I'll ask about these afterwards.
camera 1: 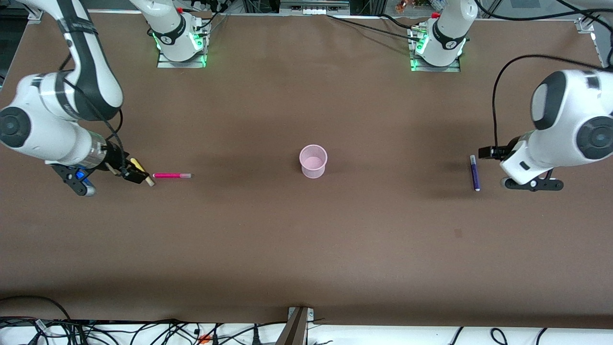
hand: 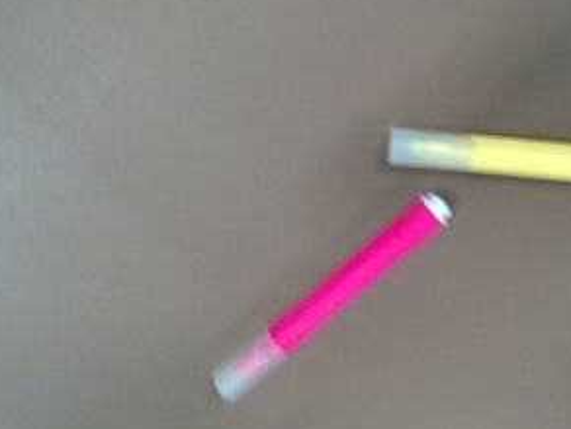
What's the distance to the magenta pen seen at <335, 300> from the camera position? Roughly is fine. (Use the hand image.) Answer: 346 mm
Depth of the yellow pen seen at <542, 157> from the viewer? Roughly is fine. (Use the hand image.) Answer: 321 mm
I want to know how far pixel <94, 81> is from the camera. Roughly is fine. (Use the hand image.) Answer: 324 mm
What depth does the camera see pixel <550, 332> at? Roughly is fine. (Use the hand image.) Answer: 350 mm
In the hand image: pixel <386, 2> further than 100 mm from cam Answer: Yes
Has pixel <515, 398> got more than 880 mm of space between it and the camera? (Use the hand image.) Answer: No
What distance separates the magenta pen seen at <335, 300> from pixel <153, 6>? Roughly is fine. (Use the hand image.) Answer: 150 mm
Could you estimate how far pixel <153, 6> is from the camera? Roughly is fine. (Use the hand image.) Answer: 316 mm
